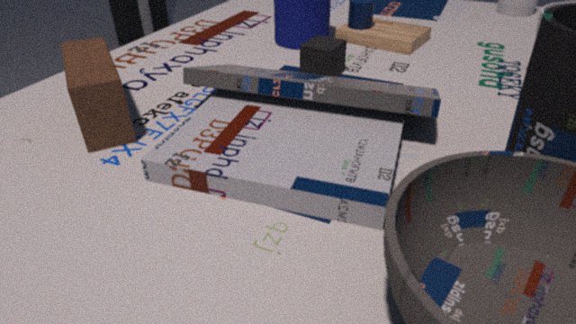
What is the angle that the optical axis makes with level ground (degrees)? 34
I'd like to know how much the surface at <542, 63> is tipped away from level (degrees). 88
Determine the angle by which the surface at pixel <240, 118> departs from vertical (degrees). 90
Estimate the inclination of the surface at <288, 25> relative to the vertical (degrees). 0
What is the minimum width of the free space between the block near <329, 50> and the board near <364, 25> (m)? 0.07
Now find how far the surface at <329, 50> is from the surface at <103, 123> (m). 0.18
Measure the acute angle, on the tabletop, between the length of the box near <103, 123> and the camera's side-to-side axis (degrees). 64
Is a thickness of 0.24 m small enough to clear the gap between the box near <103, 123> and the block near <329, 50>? No
